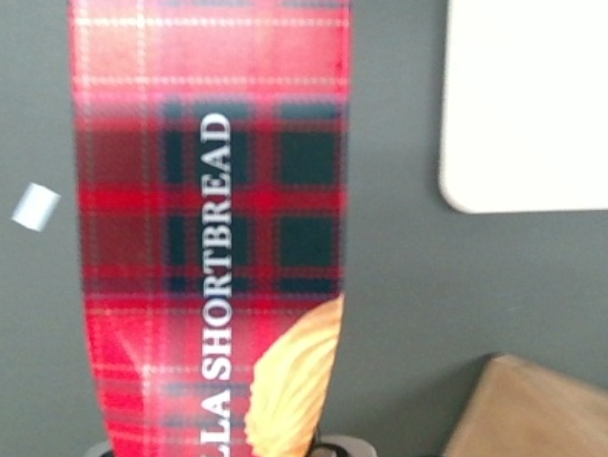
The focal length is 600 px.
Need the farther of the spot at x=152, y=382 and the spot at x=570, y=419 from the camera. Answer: The spot at x=570, y=419
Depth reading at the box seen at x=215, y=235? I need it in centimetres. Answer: 8.5 centimeters
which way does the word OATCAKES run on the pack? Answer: The pack reads SHORTBREAD rather than OATCAKES, and the word runs lengthwise along it.
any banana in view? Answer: No, there's no banana in view.
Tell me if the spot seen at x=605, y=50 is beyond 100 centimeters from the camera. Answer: Nope
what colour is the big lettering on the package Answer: The lettering is white.
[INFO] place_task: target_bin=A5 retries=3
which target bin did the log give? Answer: The target bin is A5.
